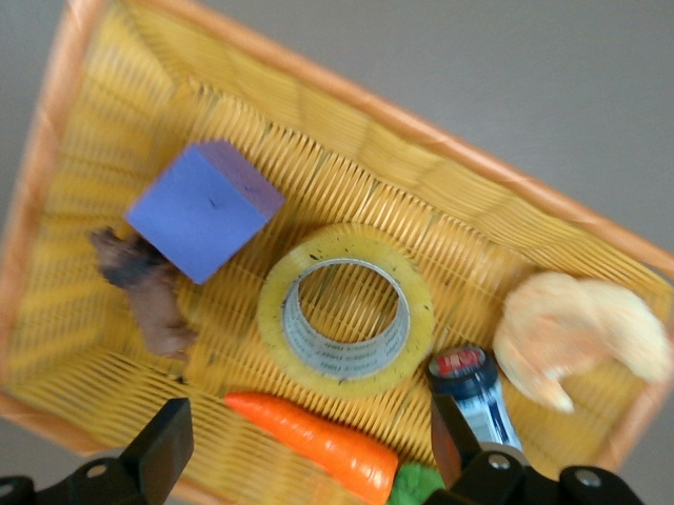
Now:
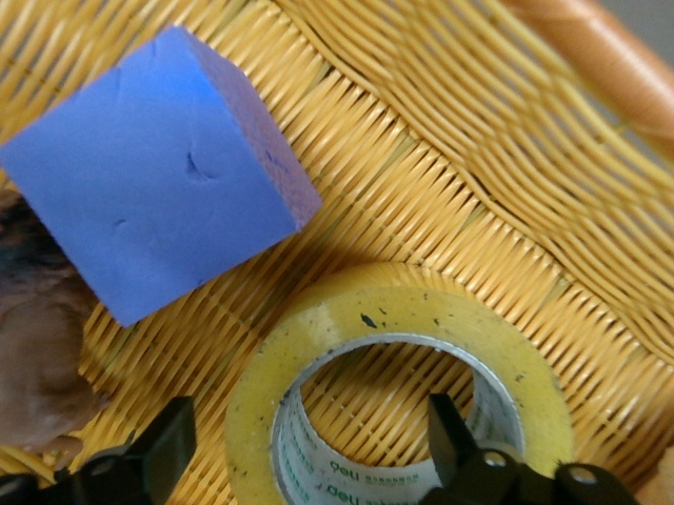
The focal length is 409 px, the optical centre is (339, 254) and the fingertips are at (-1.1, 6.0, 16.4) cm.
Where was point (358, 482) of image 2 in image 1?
[342, 350]
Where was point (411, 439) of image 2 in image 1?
[371, 323]
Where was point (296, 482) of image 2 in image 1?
[302, 349]
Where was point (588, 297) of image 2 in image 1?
[452, 218]
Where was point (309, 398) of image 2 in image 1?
[307, 312]
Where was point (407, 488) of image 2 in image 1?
[370, 348]
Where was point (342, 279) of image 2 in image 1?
[303, 239]
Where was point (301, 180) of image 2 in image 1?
[268, 193]
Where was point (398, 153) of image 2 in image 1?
[322, 159]
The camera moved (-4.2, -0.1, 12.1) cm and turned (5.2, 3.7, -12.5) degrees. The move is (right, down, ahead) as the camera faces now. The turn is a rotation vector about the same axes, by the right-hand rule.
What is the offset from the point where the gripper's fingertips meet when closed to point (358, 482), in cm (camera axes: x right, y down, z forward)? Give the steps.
In image 1: (342, 350)
Lens distortion: small
Corrected for the turn = (342, 350) rotated by (-5.2, -3.7, 12.5) degrees = (290, 386)
Shift in y = 386 - 482 = -96 px
Pixels from centre = 386 - 254 = 132 px
Depth = (focal length * move down - pixels from centre * move ahead) / shift = (409 * (-0.1) - 132 * 12.1) / (-96) = (-40.9 - 1597.2) / (-96) = -1638.1 / (-96) = 17.1 cm
Right of the camera ≈ 0.8 cm
Down from the camera ≈ 9.7 cm
From the fingertips = (right, down, depth) - fingertips = (0.8, 9.7, 17.1) - (-1.1, 6.0, 16.4) = (1.9, 3.7, 0.7) cm
Between the fingers? no
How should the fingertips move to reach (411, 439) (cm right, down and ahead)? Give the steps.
In image 1: (371, 323)
Lens distortion: small
Corrected for the turn = (371, 323) rotated by (-5.2, -3.7, 12.5) degrees = (325, 364)
Shift in x = 325 - 411 = -86 px
Pixels from centre = 325 - 339 = -14 px
Depth = (focal length * move right - pixels from centre * move ahead) / shift = (409 * (-4.2) - (-14) * 12.1) / (-86) = (-1717.8 - (-169.4)) / (-86) = -1548.4 / (-86) = 18.0 cm
Right of the camera = (x - centre x) * depth / focal length = (411 - 339) * 18.0 / 409 = 3.2 cm
Down from the camera = (y - centre y) * depth / focal length = (439 - 254) * 18.0 / 409 = 8.1 cm
From the fingertips = (right, down, depth) - fingertips = (3.2, 8.1, 18.0) - (-1.1, 6.0, 16.4) = (4.3, 2.1, 1.6) cm
Between the fingers? no
